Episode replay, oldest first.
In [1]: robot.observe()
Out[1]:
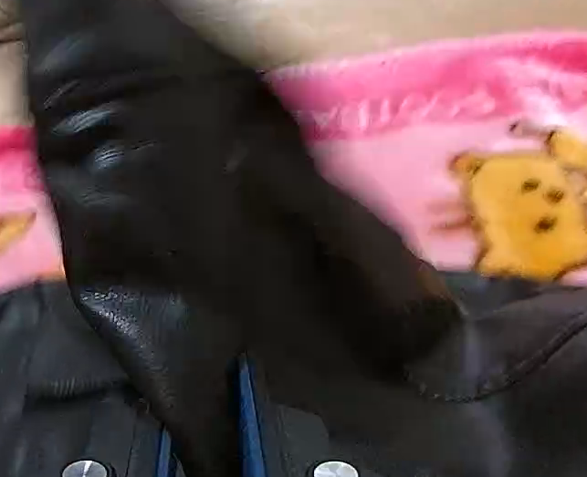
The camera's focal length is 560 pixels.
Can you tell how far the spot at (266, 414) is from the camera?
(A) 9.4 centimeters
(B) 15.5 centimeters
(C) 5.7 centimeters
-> (A) 9.4 centimeters
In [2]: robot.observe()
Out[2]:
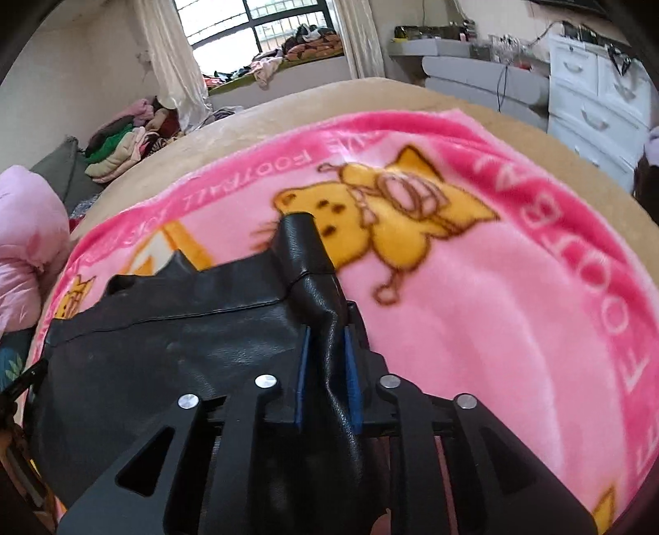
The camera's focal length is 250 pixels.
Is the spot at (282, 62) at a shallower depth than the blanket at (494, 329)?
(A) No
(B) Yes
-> (A) No
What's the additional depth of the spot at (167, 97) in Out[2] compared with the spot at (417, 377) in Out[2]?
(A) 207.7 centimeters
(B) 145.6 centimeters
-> (B) 145.6 centimeters
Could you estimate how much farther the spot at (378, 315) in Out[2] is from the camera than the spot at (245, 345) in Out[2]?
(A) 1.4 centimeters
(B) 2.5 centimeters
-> (B) 2.5 centimeters
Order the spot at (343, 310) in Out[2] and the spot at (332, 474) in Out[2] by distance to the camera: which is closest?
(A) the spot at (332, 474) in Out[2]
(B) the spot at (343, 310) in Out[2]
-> (A) the spot at (332, 474) in Out[2]
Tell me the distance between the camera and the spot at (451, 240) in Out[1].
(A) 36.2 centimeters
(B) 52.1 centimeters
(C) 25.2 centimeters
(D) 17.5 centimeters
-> (A) 36.2 centimeters
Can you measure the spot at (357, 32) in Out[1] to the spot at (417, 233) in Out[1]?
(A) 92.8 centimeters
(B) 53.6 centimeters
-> (B) 53.6 centimeters
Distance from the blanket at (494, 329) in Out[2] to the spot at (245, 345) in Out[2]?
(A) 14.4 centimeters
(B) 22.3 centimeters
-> (A) 14.4 centimeters
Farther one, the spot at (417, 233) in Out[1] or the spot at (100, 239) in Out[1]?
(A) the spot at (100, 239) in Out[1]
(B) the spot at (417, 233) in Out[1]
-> (B) the spot at (417, 233) in Out[1]
